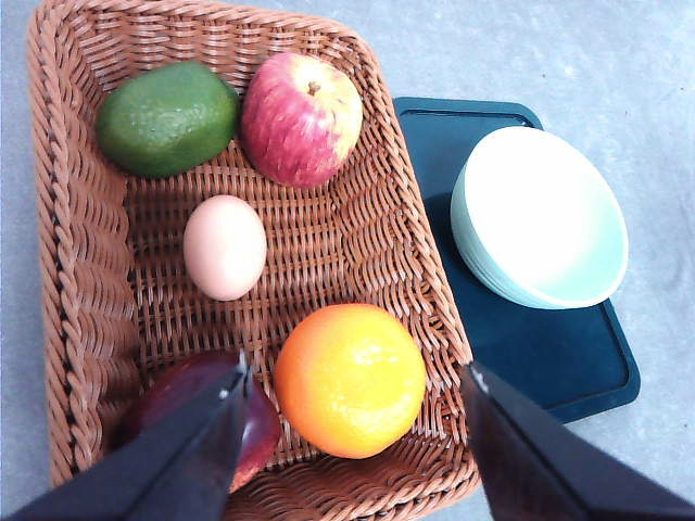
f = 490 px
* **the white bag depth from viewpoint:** not in frame
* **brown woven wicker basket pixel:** (75, 272)
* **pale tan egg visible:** yes
